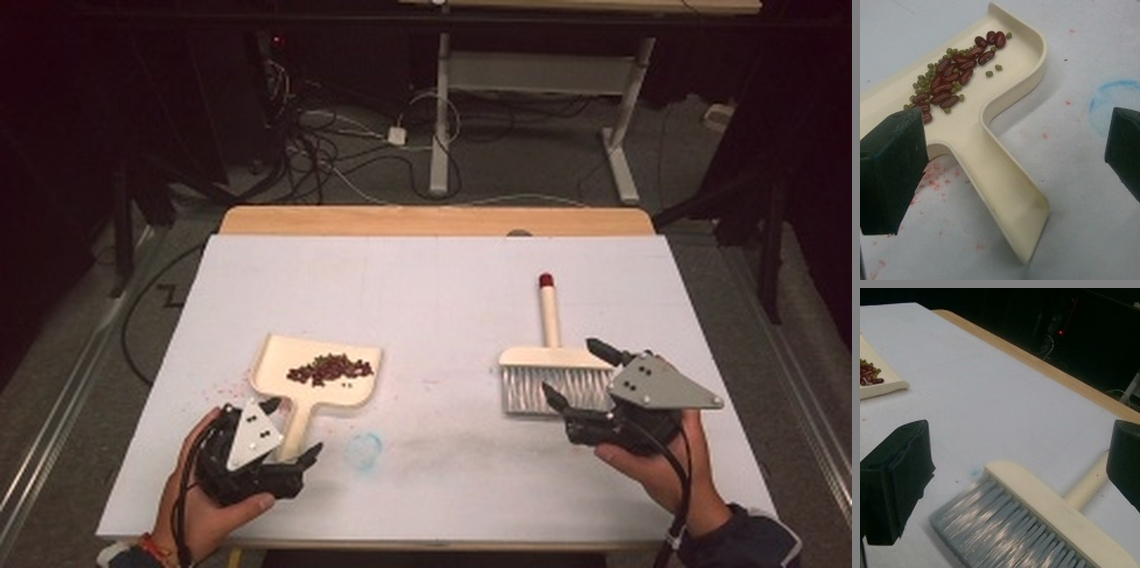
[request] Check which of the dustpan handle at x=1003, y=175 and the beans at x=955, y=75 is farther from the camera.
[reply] the beans
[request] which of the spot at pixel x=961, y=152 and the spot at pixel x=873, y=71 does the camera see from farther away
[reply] the spot at pixel x=873, y=71
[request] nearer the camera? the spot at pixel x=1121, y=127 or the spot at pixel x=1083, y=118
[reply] the spot at pixel x=1121, y=127
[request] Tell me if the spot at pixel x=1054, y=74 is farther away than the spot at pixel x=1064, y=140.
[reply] yes
